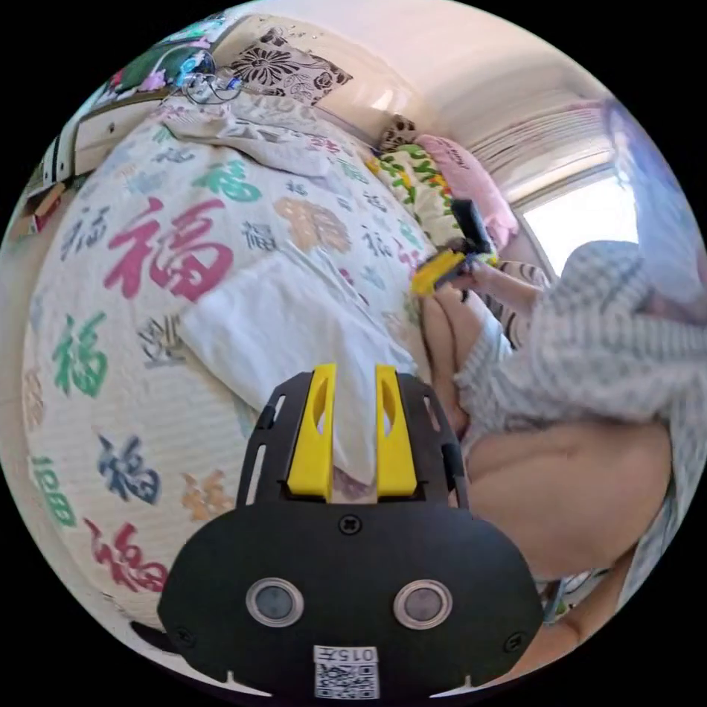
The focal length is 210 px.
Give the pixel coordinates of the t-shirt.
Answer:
(286, 331)

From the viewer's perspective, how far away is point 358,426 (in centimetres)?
35.0

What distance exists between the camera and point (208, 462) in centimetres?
20.0

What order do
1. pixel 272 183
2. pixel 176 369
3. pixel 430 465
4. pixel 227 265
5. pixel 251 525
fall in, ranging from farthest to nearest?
1. pixel 272 183
2. pixel 227 265
3. pixel 176 369
4. pixel 430 465
5. pixel 251 525

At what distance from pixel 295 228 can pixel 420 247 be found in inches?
25.64

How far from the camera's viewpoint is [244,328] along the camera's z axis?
283 millimetres

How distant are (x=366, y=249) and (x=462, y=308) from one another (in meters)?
0.315

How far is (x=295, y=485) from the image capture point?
0.196 feet

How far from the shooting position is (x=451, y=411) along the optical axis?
526mm

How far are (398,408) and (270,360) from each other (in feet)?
0.826

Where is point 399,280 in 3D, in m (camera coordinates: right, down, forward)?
(0.136, -0.220, 0.597)

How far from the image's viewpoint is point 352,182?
0.685 m

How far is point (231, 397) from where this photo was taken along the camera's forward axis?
24.4cm

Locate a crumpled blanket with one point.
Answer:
(248,133)

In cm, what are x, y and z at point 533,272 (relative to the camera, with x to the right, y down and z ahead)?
(108.1, -49.7, 91.9)

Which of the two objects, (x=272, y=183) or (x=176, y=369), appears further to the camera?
(x=272, y=183)

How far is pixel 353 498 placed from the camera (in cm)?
30.0

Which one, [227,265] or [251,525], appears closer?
[251,525]

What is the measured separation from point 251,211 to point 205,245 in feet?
0.477

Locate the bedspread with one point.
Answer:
(144, 413)
